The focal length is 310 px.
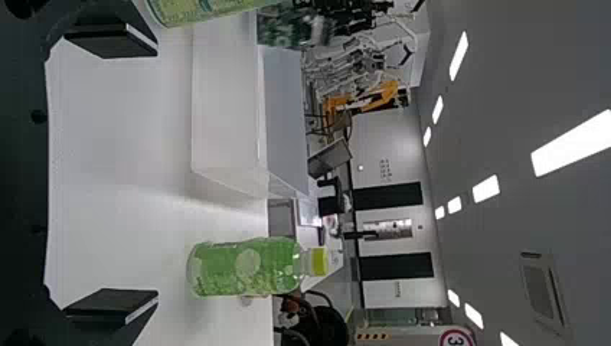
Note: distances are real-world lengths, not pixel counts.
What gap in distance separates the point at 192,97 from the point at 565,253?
3827 mm

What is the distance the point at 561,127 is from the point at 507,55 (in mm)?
1301

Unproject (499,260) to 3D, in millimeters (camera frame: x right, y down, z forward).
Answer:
(2869, 1348, 4718)

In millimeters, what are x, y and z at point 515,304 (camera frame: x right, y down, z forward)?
(2879, 1877, 4361)

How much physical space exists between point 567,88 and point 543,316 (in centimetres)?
261.3

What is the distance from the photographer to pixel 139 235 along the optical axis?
31.3 cm

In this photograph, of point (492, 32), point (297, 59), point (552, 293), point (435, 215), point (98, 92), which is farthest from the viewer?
point (435, 215)

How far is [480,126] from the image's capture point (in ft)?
16.00

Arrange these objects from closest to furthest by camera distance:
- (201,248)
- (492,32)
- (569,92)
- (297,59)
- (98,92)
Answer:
(98,92)
(201,248)
(297,59)
(569,92)
(492,32)

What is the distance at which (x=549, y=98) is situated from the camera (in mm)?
2995

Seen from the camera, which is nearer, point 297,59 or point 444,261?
point 297,59

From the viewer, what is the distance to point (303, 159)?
25.02 inches

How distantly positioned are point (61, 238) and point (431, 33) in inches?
318.51

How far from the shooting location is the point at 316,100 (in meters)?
5.93

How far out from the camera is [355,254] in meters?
8.17

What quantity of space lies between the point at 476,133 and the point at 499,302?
106.76 inches

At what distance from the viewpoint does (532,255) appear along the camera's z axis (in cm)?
369.4

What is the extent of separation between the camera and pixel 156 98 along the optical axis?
14.21 inches

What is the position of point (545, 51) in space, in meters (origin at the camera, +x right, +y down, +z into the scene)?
(2.266, -1.162, 2.991)

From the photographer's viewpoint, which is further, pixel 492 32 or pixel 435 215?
pixel 435 215

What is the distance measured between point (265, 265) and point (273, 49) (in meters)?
0.50

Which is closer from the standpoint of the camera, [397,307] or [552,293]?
[552,293]

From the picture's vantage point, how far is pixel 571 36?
2.62 m
